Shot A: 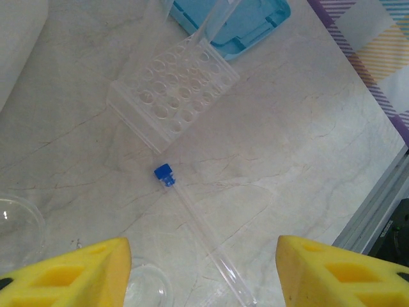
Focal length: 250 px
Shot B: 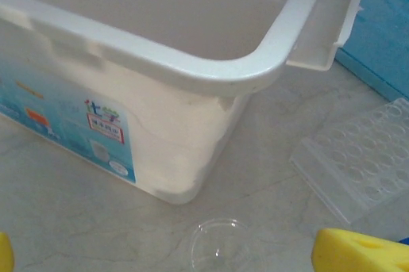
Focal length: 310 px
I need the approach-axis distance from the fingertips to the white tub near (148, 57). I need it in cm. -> 5.7 centimeters
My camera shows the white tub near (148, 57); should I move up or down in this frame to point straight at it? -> up
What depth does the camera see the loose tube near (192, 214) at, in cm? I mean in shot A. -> 24.8 centimeters
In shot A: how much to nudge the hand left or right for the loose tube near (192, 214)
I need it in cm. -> left by 0.9 centimeters
